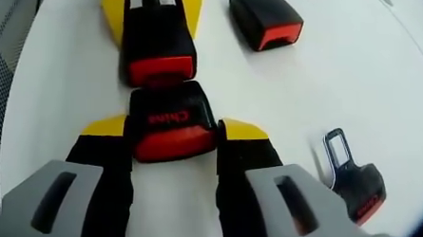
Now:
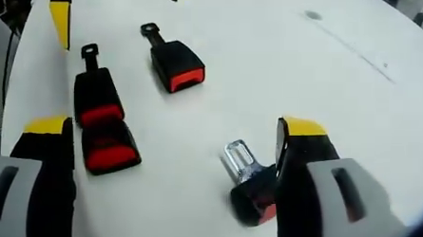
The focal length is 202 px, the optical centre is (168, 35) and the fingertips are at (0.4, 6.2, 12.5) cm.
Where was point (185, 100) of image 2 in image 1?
[274, 63]
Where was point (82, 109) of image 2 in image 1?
[133, 56]
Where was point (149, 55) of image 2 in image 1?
out of view
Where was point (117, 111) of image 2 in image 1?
[186, 66]
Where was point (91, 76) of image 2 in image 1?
[150, 13]
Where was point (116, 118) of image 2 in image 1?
[184, 79]
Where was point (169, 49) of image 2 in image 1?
out of view
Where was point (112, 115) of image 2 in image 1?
[179, 72]
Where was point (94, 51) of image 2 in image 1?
out of view
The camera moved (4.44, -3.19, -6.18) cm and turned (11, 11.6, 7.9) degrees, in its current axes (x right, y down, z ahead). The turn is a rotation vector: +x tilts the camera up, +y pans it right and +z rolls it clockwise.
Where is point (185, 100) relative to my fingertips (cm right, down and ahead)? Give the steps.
In image 1: (274, 63)
Lens distortion: too large to triangulate
Depth by eye ≈ 23.0 cm
Right of the camera ≈ 2.1 cm
Down from the camera ≈ 7.7 cm
From the fingertips = (right, down, depth) - fingertips = (2.1, 7.7, 23.0) - (0.4, 6.2, 12.5) = (1.7, 1.5, 10.5) cm
Would closing now pinch that exact spot? no
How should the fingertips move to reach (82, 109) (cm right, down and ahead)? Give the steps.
In image 1: (133, 56)
Lens distortion: too large to triangulate
Depth by eye ≈ 18.8 cm
Right of the camera ≈ -9.0 cm
Down from the camera ≈ 7.8 cm
From the fingertips = (right, down, depth) - fingertips = (-9.0, 7.8, 18.8) - (0.4, 6.2, 12.5) = (-9.4, 1.6, 6.3) cm
Would closing now pinch that exact spot? no
